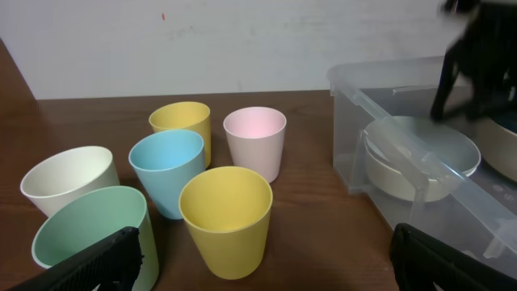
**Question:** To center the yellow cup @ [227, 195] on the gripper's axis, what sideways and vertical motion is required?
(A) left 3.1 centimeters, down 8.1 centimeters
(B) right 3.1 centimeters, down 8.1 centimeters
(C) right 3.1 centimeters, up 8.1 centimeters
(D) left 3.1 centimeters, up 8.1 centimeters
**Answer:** A

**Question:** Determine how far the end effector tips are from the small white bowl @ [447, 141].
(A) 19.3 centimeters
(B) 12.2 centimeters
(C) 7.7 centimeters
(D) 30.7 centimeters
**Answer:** D

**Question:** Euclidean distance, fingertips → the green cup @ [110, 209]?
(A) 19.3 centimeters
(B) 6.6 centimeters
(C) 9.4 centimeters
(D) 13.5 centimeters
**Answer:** A

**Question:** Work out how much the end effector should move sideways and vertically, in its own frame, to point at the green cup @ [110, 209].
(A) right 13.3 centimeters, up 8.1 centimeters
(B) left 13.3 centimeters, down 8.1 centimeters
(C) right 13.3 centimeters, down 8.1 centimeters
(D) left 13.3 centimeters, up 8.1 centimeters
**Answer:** B

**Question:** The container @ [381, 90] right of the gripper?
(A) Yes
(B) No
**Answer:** A

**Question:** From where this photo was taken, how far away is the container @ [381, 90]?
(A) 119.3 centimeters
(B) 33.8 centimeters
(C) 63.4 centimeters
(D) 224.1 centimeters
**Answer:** B

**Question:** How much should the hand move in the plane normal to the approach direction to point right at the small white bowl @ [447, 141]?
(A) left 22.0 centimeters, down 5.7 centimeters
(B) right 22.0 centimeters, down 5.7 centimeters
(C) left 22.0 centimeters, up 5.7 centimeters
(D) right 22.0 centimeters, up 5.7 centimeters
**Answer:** B

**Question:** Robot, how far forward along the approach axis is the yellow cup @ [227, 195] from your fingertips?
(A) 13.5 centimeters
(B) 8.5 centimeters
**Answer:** A

